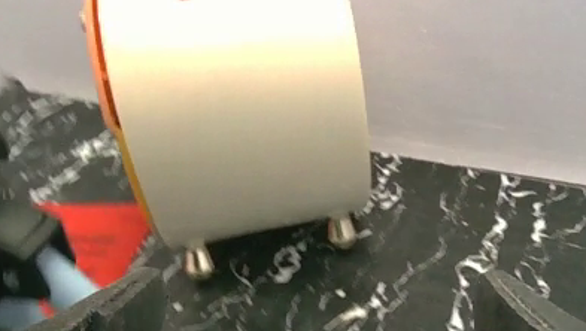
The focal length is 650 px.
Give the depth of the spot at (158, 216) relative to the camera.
18.9 inches

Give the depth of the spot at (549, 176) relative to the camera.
23.9 inches

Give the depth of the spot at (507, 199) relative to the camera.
23.0 inches

